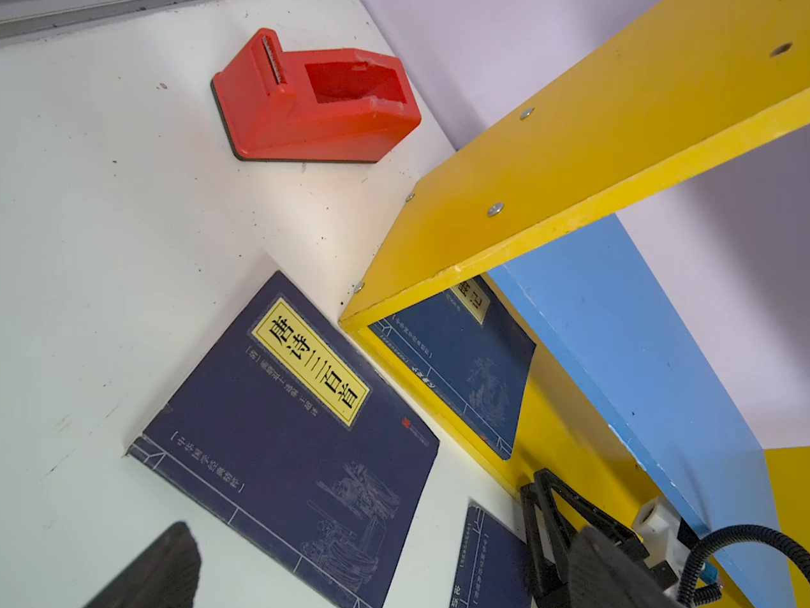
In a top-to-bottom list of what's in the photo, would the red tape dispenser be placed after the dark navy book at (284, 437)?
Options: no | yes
no
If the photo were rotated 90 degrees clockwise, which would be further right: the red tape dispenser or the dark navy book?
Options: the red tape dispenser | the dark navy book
the red tape dispenser
